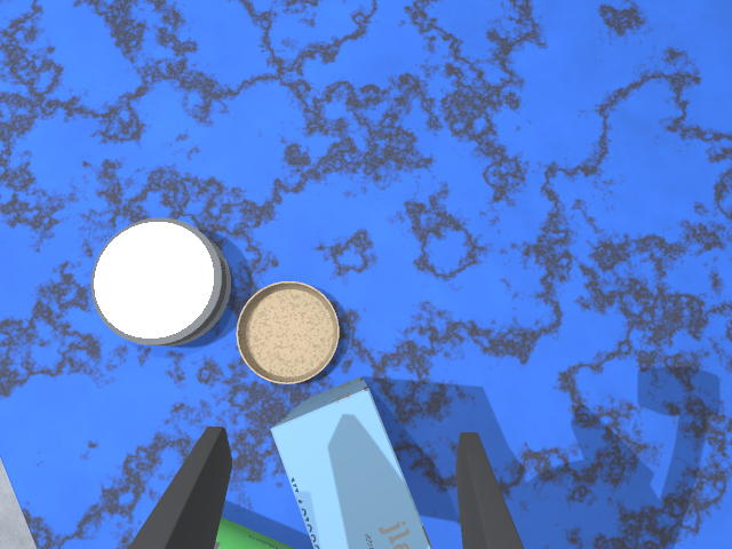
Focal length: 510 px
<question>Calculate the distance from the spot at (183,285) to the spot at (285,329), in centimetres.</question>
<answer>7.5</answer>
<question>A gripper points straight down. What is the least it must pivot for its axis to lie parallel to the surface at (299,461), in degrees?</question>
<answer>90</answer>
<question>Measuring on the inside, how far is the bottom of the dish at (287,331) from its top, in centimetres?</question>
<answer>1.1</answer>
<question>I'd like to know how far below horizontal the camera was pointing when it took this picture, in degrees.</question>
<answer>80</answer>
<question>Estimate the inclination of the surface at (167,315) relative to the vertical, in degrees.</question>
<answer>90</answer>
